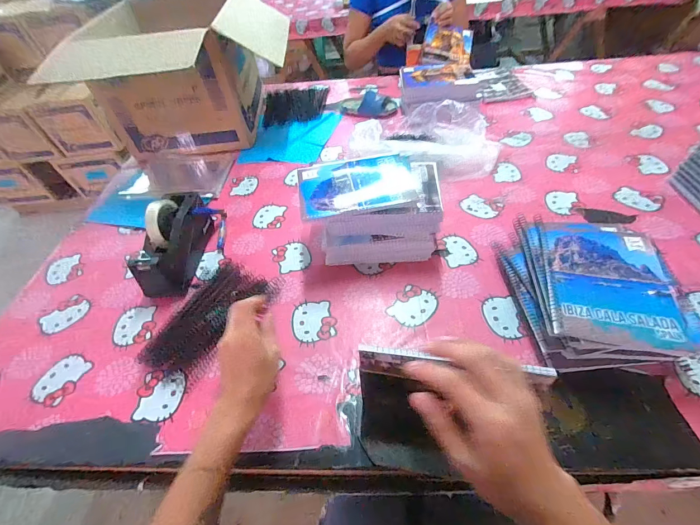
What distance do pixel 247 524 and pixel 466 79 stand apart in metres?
1.559

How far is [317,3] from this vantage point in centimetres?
209.5

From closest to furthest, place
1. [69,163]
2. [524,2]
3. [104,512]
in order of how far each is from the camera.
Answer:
[104,512] < [524,2] < [69,163]

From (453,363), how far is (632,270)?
37.8cm

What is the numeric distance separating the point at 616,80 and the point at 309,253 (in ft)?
3.688

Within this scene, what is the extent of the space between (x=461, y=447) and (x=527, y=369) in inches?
4.87

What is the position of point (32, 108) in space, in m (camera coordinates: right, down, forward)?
(-1.882, -0.916, 1.968)

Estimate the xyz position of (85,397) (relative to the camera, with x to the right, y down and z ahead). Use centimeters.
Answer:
(-40.4, 20.7, 50.8)

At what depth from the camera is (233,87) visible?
34.34 inches

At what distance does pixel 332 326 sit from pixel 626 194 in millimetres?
686

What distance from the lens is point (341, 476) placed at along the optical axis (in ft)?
1.414

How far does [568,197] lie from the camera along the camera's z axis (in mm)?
709

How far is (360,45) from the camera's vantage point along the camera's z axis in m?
1.247

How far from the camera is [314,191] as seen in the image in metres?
0.580

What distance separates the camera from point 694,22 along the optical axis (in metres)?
1.783

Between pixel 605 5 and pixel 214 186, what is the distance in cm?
236.4

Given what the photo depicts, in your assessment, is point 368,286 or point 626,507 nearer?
point 368,286

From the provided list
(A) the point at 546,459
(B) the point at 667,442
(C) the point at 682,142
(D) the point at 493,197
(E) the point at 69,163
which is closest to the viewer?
(A) the point at 546,459

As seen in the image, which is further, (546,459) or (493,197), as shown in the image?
(493,197)

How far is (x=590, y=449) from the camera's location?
0.419 m

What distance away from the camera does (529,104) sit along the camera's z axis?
1.010 m

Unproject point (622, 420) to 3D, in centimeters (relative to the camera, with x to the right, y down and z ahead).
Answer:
(36.0, 20.9, 43.9)

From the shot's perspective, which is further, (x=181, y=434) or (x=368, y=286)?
(x=368, y=286)
